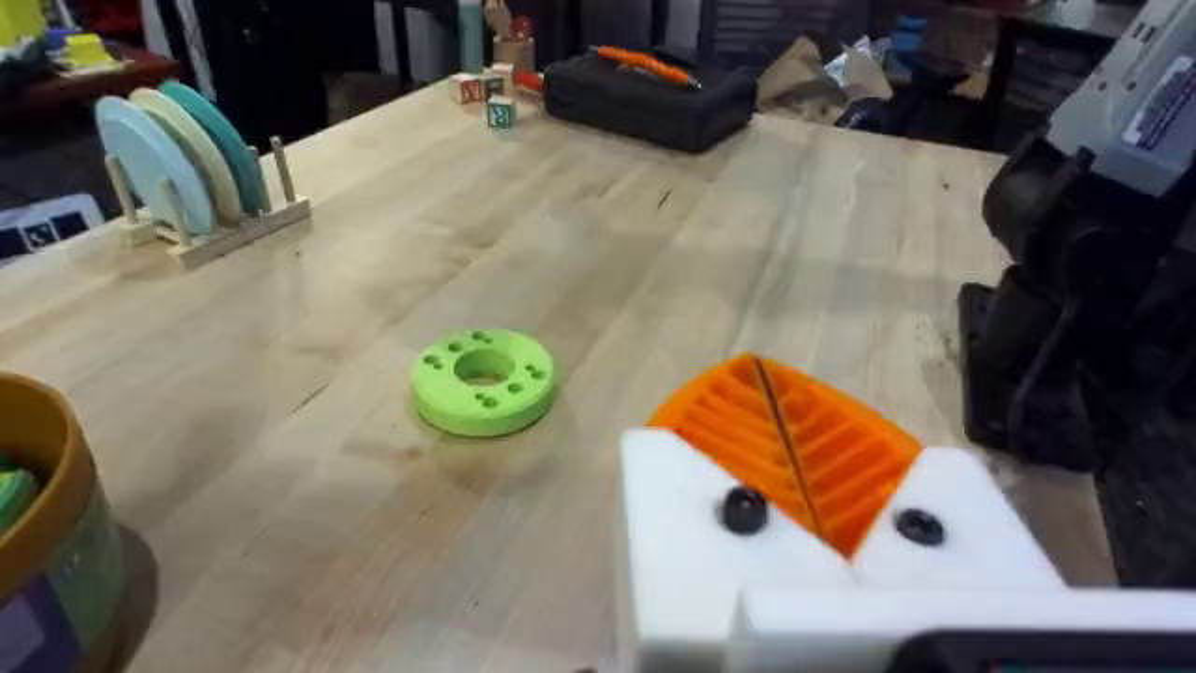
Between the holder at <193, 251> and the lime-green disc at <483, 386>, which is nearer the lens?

The lime-green disc.

